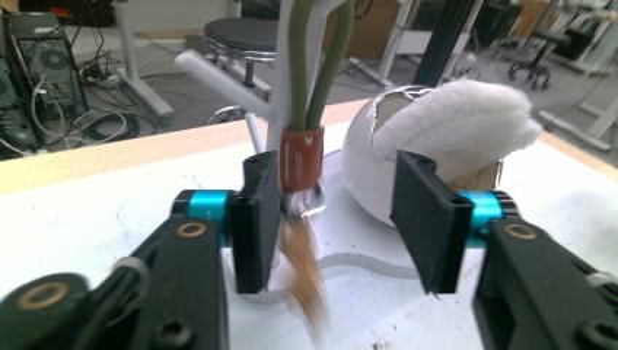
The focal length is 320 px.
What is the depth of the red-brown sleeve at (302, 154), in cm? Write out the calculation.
Real size ≈ 2.7 cm
Endpoints: (302, 131), (302, 191)
Size in pixels = 191 − 131 = 60 px
Distance from the camera = focal length × real size ÷ size in pixels = 320 × 2.7 ÷ 60 = 14.4 cm
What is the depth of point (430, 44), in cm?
135.4
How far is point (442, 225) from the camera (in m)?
0.082
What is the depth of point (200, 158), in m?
0.331
